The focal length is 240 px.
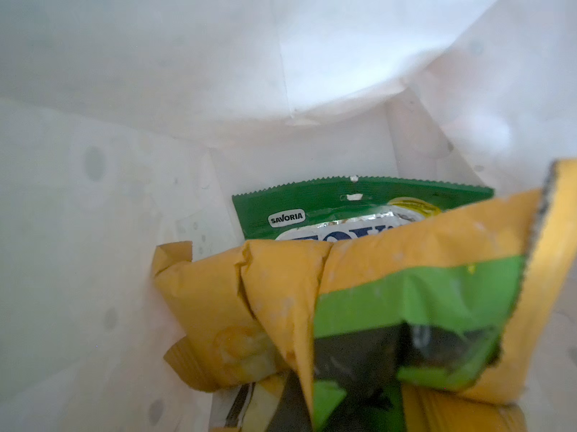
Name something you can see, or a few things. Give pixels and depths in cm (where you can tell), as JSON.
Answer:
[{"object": "green packet", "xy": [302, 202], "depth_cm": 14.2}, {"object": "yellow-orange packet", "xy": [395, 269]}, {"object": "paper bag", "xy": [76, 224]}]

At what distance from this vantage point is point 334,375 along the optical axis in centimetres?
6.0

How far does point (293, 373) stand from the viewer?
0.071 m

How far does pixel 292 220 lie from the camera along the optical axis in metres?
0.148

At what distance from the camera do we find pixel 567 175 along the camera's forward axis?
0.132 feet

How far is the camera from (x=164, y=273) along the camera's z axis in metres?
0.100

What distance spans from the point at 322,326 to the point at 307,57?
74 mm

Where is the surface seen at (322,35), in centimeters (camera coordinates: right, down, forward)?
(1.0, -4.9, 6.7)

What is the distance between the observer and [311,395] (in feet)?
0.204

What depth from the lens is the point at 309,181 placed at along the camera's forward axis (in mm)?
136

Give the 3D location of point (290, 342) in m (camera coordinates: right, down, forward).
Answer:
(0.001, 0.033, 0.070)

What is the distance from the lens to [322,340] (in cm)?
6.4
